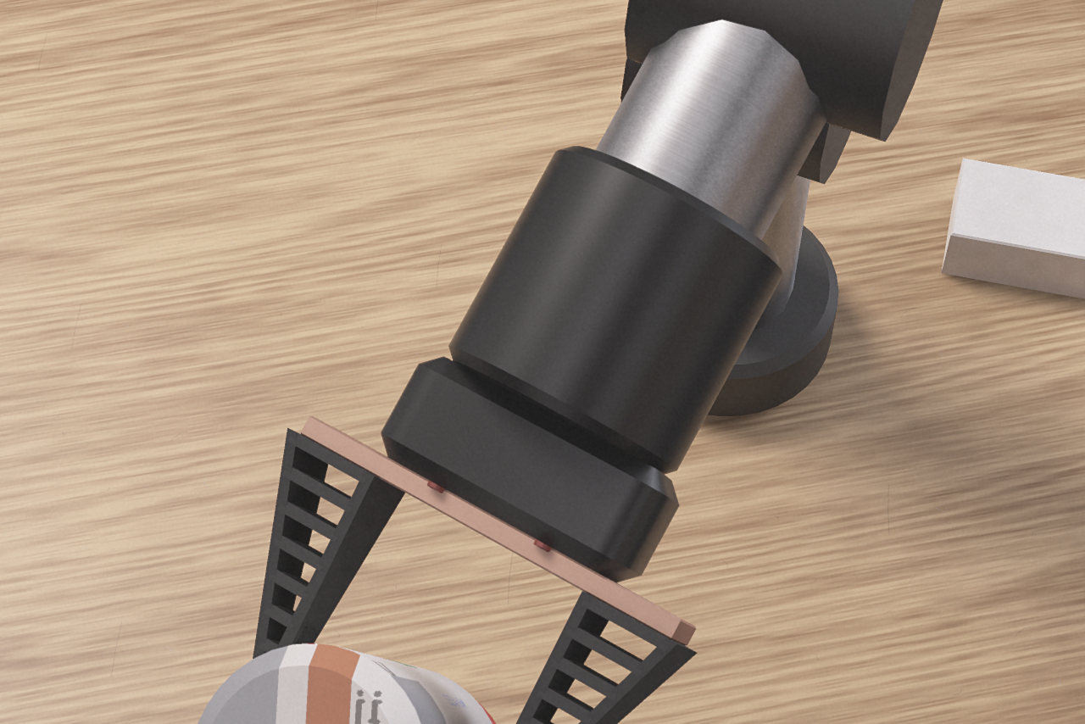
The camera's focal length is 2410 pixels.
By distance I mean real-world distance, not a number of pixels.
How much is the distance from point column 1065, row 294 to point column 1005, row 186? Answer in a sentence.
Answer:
Point column 1065, row 294 and point column 1005, row 186 sit about 51 millimeters from each other.
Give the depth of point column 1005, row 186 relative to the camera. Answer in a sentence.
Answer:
The camera sees point column 1005, row 186 at a depth of 1000 millimeters.
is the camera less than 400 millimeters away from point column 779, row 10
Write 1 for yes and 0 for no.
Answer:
0
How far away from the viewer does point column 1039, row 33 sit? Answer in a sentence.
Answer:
In camera coordinates, point column 1039, row 33 has a depth of 1084 millimeters.
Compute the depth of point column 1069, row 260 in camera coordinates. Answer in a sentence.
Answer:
Along the camera's viewing axis, point column 1069, row 260 is 983 millimeters out.
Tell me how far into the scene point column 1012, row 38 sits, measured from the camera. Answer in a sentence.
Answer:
The camera's distance to point column 1012, row 38 comes out to 1082 millimeters.
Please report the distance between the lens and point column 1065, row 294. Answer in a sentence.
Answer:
Along the camera's viewing axis, point column 1065, row 294 is 1002 millimeters out.
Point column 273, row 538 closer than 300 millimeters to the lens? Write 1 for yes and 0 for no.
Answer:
0
